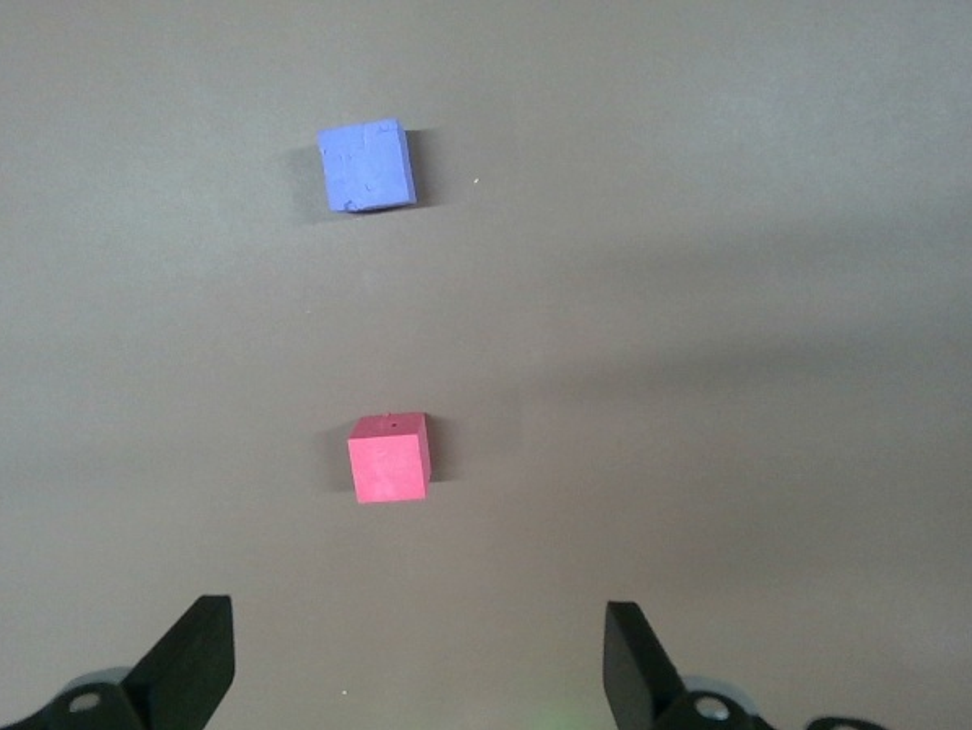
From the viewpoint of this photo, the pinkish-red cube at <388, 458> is 0.53 m away.
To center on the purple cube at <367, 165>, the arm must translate left.
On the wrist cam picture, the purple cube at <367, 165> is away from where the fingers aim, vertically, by 0.21 m up.
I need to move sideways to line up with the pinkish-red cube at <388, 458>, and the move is 0.05 m to the left.
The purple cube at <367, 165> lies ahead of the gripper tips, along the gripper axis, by 0.32 m.
